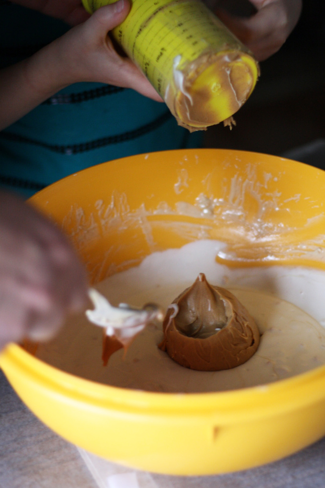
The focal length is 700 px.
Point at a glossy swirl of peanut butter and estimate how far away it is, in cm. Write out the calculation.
Pixel: (208, 329)
Edge pixels: (167, 310), (256, 350)
Apparent size = sqrt((256 - 167)^2 + (350 - 310)^2) = 98 px
Real size ≈ 8.0 cm
Depth = focal length * real size / apparent size = 700 * 8.0 / 98 = 57.1 cm
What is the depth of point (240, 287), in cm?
67.5
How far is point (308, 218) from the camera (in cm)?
65.9
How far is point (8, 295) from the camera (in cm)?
34.6
